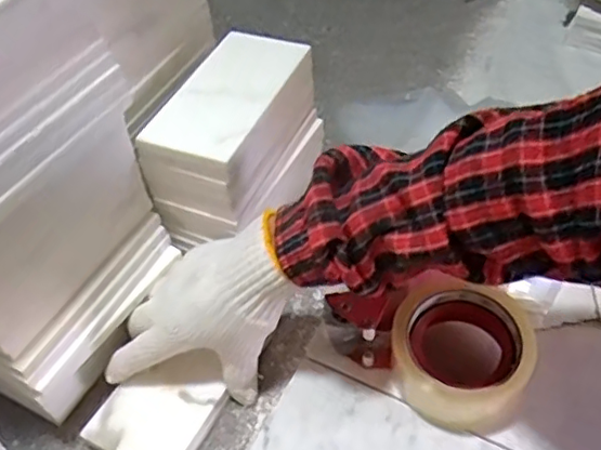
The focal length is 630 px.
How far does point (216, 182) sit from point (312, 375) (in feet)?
0.55

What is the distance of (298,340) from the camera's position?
0.52 meters

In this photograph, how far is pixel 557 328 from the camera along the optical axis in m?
0.50

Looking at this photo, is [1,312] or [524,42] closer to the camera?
[1,312]

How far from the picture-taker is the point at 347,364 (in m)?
0.49

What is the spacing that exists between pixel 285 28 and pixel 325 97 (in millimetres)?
166

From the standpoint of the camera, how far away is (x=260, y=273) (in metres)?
0.41

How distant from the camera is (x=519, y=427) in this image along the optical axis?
1.459 ft

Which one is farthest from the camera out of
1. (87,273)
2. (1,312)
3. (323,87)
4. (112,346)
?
(323,87)

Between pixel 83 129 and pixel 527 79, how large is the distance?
517 millimetres

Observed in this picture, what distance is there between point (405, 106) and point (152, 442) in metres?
0.42

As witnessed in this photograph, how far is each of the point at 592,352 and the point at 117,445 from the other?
361 millimetres

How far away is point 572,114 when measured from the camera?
29.1cm

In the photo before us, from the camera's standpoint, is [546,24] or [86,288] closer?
[86,288]

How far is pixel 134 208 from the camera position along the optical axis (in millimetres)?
469

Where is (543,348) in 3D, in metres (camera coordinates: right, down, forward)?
(0.190, 0.097, 0.494)

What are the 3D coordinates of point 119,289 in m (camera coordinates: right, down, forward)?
(-0.135, 0.048, 0.473)

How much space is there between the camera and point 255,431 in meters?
0.47

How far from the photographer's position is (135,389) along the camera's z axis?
47.4 cm

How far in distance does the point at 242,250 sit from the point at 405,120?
0.980 ft

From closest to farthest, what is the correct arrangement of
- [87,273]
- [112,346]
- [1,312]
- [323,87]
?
1. [1,312]
2. [87,273]
3. [112,346]
4. [323,87]

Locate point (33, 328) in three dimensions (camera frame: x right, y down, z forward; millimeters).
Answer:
(-175, 68, 413)
